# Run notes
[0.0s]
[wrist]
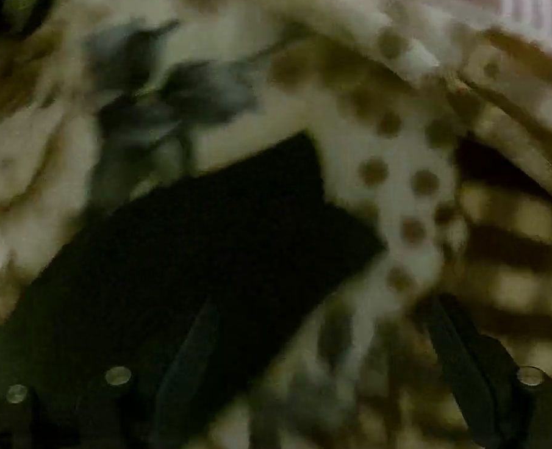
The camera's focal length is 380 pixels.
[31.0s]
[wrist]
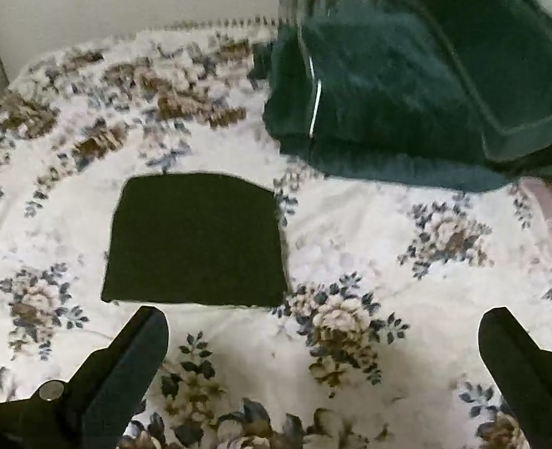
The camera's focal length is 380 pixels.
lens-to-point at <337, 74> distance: 71 cm.
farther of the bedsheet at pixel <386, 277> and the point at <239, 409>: The bedsheet at pixel <386, 277>.
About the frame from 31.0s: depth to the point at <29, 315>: 55 cm.
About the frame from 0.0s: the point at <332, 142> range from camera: 12 cm.
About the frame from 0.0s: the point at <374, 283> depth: 12 cm.
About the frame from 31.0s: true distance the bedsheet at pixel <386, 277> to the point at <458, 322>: 15 cm.
